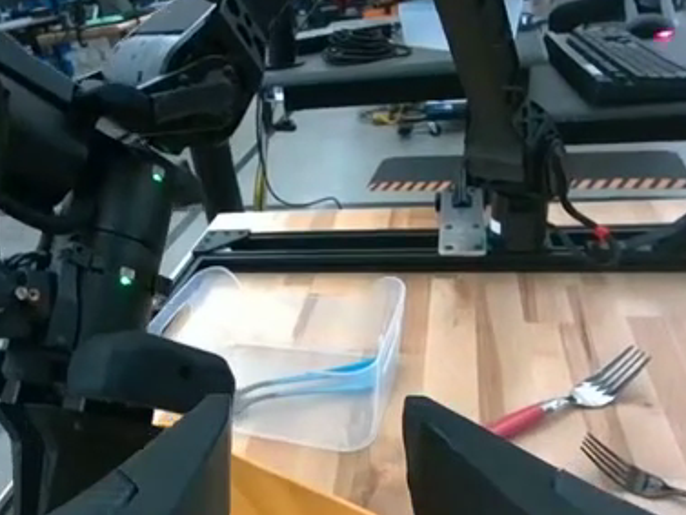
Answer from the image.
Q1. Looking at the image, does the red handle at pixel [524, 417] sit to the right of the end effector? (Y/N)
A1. Y

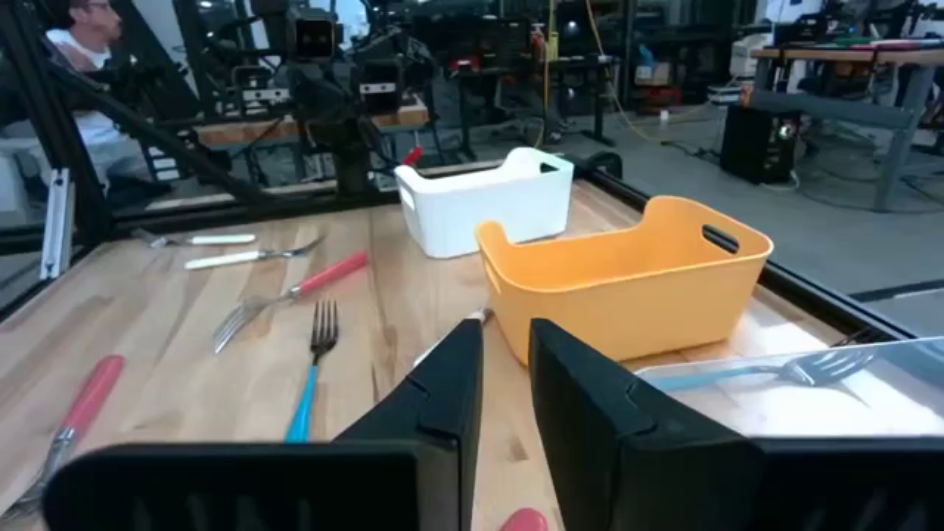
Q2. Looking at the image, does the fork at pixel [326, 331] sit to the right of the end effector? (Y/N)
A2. N

